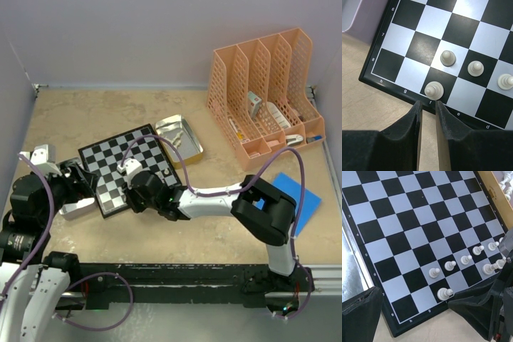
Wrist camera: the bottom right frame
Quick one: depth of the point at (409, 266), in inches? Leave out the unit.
14.5
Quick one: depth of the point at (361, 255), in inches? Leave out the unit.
13.9
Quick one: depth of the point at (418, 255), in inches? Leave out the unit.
14.9
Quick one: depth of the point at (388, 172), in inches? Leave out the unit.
15.9
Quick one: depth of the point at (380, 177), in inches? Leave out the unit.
15.7
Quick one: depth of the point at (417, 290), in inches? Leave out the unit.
14.2
